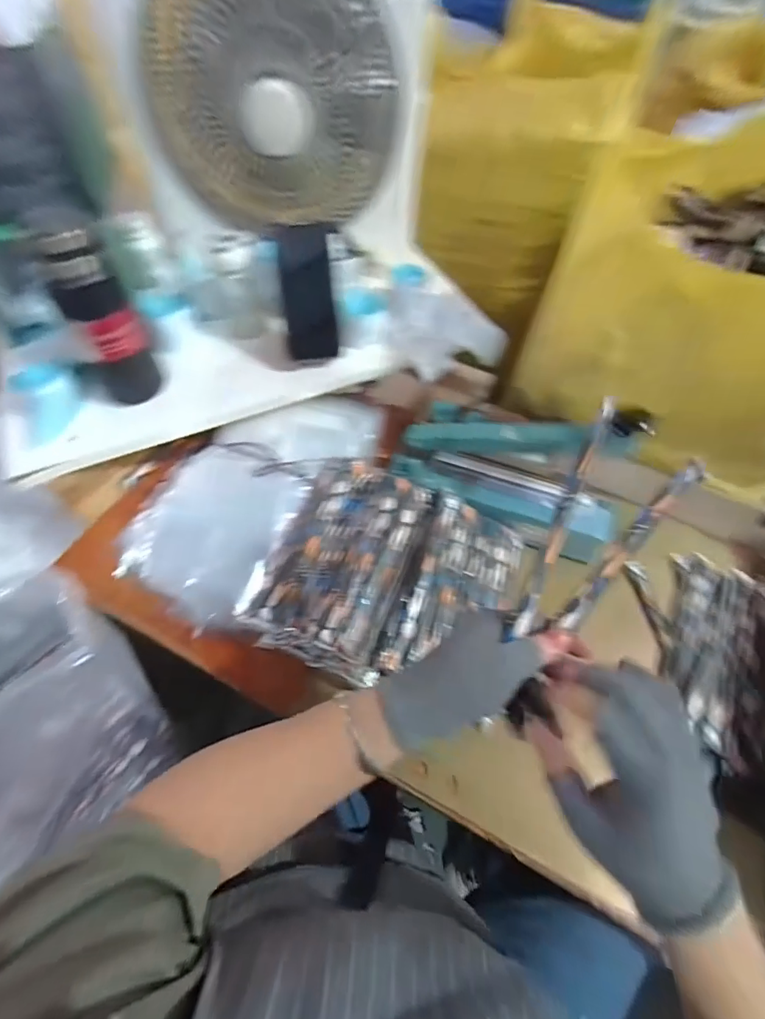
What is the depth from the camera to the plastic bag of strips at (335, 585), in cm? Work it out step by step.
Opposite edges: (378, 468), (301, 658)
Physical span across the view ≈ 25.4 cm
Span in the image = sqrt((378 - 301)^2 + (658 - 468)^2) = 205 px
Focal length ≈ 470 px
Depth = focal length * physical span / span in the image = 470 * 25.4 / 205 = 58.2 cm
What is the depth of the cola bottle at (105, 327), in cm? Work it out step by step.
Opposite edges: (56, 232), (145, 402)
Physical span across the view ≈ 23.0 cm
Span in the image = sqrt((145 - 56)^2 + (402 - 232)^2) = 192 px
Depth = focal length * physical span / span in the image = 470 * 23.0 / 192 = 56.3 cm
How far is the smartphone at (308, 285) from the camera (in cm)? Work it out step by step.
Opposite edges: (299, 226), (315, 362)
Physical span across the view ≈ 18.3 cm
Span in the image = sqrt((315 - 299)^2 + (362 - 226)^2) = 137 px
Depth = focal length * physical span / span in the image = 470 * 18.3 / 137 = 62.8 cm
